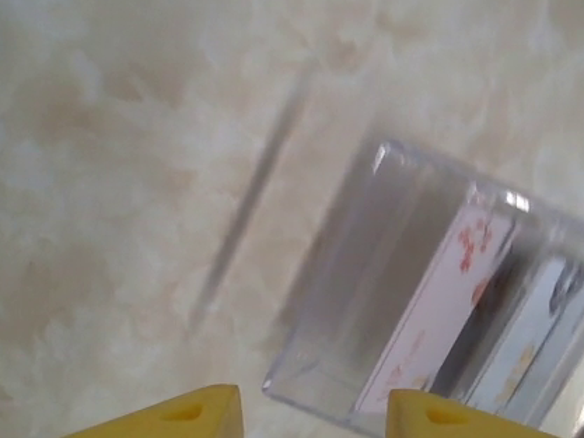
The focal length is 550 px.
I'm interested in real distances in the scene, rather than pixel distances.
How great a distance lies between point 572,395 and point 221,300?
165 mm

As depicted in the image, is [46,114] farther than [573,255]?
Yes

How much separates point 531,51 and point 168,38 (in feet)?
0.521

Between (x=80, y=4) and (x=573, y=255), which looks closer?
(x=573, y=255)

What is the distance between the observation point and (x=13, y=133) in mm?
275

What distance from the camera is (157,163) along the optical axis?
0.263 m

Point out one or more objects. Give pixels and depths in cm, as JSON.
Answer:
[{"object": "cards", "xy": [448, 293], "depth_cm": 20.0}, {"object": "tray", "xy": [327, 307], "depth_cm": 25.7}]

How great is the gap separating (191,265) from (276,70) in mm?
100

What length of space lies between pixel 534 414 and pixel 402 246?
0.096 meters

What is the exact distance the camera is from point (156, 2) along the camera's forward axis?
0.824ft

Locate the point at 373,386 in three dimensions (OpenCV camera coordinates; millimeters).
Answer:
(30, 61, 201)

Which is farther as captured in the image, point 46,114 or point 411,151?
point 46,114

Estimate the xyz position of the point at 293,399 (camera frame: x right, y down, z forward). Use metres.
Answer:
(0.001, 0.087, 0.268)

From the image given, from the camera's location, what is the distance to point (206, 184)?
10.23 inches

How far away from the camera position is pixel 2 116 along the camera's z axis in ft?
0.902

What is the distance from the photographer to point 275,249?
10.16 inches

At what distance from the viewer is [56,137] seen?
0.889ft

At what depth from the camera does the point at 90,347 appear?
285mm
